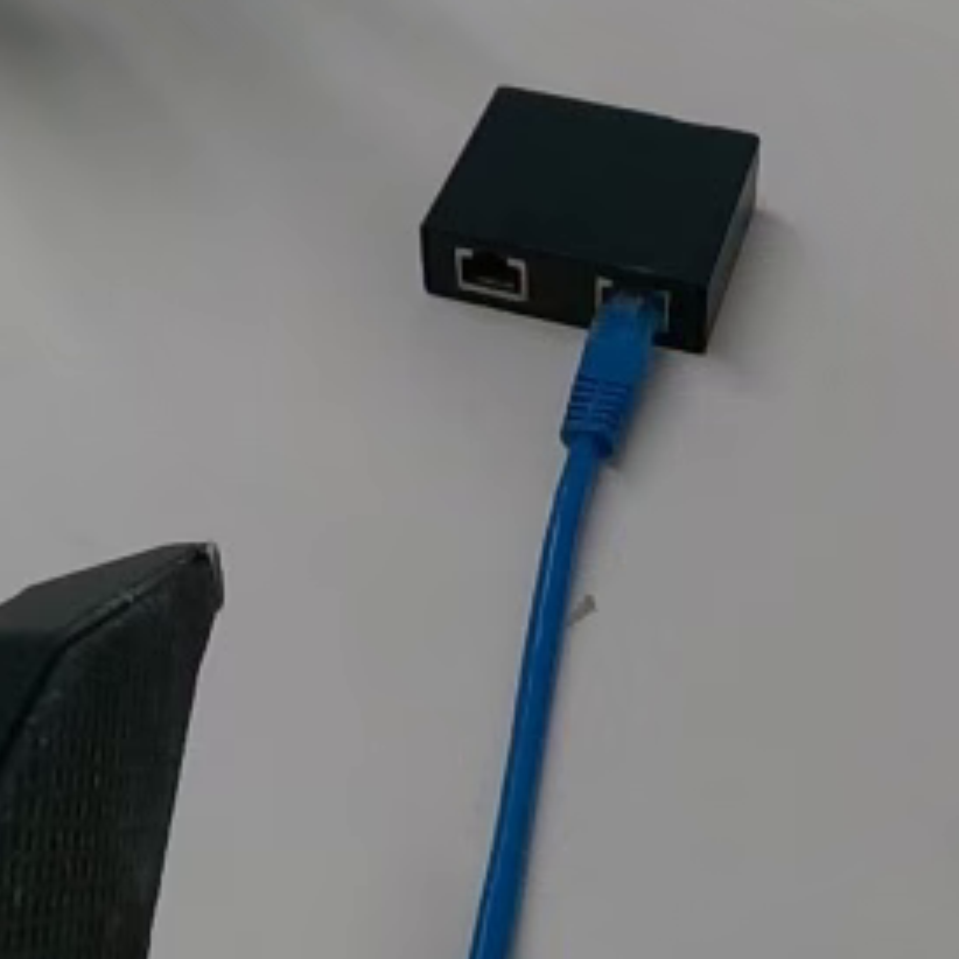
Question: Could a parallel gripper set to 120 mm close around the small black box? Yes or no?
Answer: Yes

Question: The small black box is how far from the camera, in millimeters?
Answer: It's 256 mm away.

